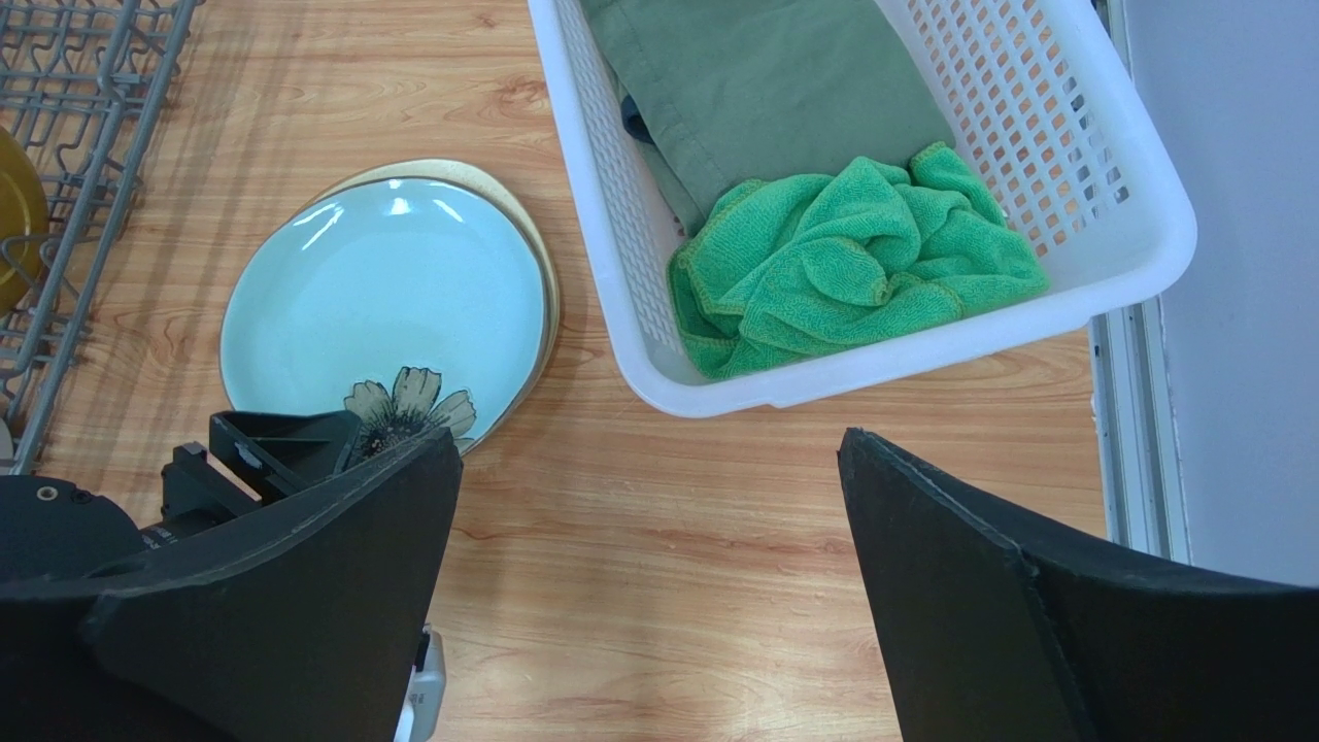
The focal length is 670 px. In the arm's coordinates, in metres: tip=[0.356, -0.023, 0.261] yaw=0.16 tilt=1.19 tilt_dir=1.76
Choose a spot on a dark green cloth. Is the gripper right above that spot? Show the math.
Dark green cloth: at (776, 86)
Where the gripper would land: (688, 524)
Gap right in the picture ≈ 0.062 m
Gap up in the picture ≈ 0.249 m
Picture right, in the arm's axes = (cos(yaw), sin(yaw)) = (cos(0.16), sin(0.16)) = (0.987, 0.159)
Picture up, in the arm's axes = (-sin(yaw), cos(yaw)) = (-0.159, 0.987)
Move = gap right × picture right + gap up × picture up = 0.062 × (0.987, 0.159) + 0.249 × (-0.159, 0.987) = (0.022, 0.256) m
Target = tip + move = (0.356, -0.023) + (0.022, 0.256) = (0.378, 0.233) m
Length of the move = √(0.022² + 0.256²) = 0.257 m
Lined up (within 0.02 m)? 0.257 ≥ 0.02, so no
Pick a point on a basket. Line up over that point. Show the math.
Basket: at (1023, 73)
Where the gripper would land: (688, 524)
Gap right in the picture ≈ 0.190 m
Gap up in the picture ≈ 0.228 m
Picture right, in the arm's axes = (cos(yaw), sin(yaw)) = (cos(0.16), sin(0.16)) = (0.987, 0.159)
Picture up, in the arm's axes = (-sin(yaw), cos(yaw)) = (-0.159, 0.987)
Move = gap right × picture right + gap up × picture up = 0.190 × (0.987, 0.159) + 0.228 × (-0.159, 0.987) = (0.151, 0.255) m
Target = tip + move = (0.356, -0.023) + (0.151, 0.255) = (0.507, 0.232) m
Length of the move = √(0.151² + 0.255²) = 0.296 m
Already lined up (within 0.02 m)? 0.296 ≥ 0.02, so no
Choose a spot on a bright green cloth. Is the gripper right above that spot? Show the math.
Bright green cloth: at (831, 264)
Where the gripper would land: (688, 524)
Gap right in the picture ≈ 0.074 m
Gap up in the picture ≈ 0.114 m
Picture right, in the arm's axes = (cos(yaw), sin(yaw)) = (cos(0.16), sin(0.16)) = (0.987, 0.159)
Picture up, in the arm's axes = (-sin(yaw), cos(yaw)) = (-0.159, 0.987)
Move = gap right × picture right + gap up × picture up = 0.074 × (0.987, 0.159) + 0.114 × (-0.159, 0.987) = (0.055, 0.124) m
Target = tip + move = (0.356, -0.023) + (0.055, 0.124) = (0.411, 0.101) m
Length of the move = √(0.055² + 0.124²) = 0.136 m
Lined up (within 0.02 m)? 0.136 ≥ 0.02, so no
